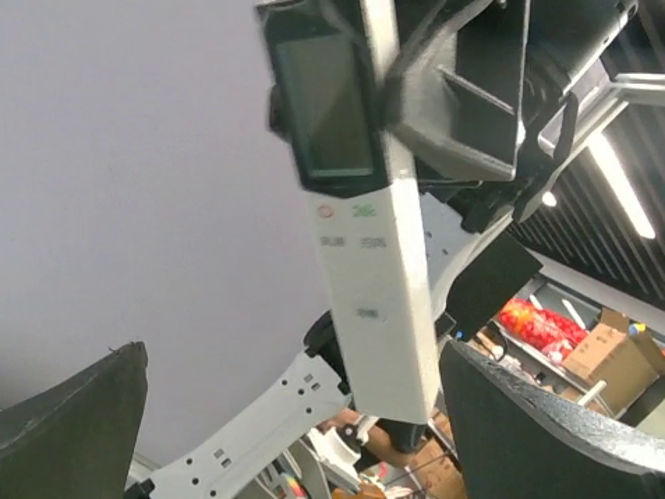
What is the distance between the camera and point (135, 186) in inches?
25.91

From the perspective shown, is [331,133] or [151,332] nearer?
[331,133]

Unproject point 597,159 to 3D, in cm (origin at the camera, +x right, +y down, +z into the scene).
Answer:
(162.8, -55.2, 346.4)

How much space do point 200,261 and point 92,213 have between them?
0.489 feet

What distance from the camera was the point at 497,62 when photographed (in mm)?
205

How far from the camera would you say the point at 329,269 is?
17.5 cm

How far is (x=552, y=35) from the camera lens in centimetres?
27.4

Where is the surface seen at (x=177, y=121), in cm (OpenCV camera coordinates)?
(-18.8, -15.4, 65.3)

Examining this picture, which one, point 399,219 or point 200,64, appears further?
point 200,64

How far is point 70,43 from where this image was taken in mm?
581

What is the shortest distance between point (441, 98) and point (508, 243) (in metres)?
0.901

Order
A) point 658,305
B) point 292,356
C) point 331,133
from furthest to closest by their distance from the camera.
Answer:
point 658,305 > point 292,356 > point 331,133

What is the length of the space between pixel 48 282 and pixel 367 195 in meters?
0.619

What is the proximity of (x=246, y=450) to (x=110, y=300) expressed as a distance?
326 millimetres

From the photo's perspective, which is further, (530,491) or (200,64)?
(200,64)

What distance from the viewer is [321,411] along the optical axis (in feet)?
1.603

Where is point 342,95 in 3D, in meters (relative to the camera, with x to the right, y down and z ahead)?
(0.002, -0.039, 0.141)

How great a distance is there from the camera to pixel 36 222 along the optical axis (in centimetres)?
62.6

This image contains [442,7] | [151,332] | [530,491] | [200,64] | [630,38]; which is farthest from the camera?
[630,38]

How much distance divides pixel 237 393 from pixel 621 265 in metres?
4.362

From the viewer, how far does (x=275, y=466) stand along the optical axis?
3.477 feet

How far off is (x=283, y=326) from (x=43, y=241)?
348 mm

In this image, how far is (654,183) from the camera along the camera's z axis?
3402mm
